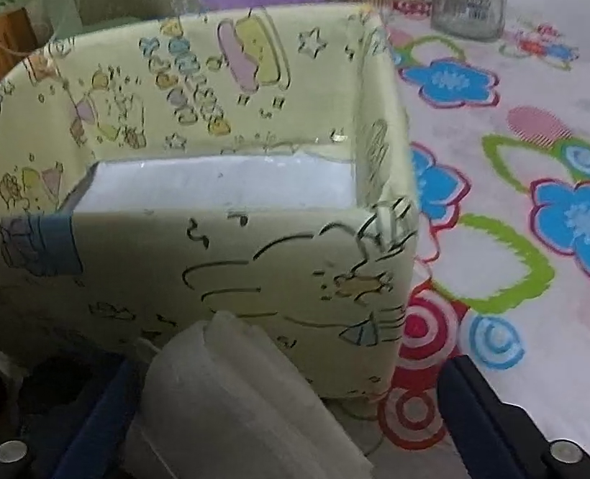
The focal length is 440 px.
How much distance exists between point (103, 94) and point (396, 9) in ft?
1.218

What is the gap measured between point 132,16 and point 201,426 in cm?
58.7

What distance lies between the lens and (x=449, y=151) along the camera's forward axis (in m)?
0.262

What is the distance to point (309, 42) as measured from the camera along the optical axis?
20.3 centimetres

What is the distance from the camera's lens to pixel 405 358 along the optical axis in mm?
172

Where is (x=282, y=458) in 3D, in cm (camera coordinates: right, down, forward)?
(-0.3, 4.7, 8.7)

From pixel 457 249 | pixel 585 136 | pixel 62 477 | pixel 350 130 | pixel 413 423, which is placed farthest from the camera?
pixel 585 136

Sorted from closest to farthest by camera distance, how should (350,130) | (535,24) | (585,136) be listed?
(350,130) < (585,136) < (535,24)

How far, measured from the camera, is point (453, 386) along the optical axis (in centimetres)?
10.0

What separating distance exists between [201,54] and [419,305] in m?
0.164

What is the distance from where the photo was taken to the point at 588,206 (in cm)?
21.8

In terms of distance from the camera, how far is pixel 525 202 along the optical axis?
225 millimetres

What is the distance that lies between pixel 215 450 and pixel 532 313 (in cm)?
15.1

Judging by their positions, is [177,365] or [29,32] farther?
[29,32]

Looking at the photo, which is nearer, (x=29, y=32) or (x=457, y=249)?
(x=457, y=249)

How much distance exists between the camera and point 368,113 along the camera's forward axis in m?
0.147

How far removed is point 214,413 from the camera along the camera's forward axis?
0.095 metres

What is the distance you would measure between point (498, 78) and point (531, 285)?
0.219 meters

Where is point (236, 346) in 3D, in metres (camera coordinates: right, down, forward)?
(-0.014, 0.026, 0.104)

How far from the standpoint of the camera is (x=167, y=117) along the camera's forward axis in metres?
0.238

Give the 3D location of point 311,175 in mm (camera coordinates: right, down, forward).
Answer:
(9, -35, 242)

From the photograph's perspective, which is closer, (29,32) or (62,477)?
(62,477)

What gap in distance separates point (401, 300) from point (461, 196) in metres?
0.145
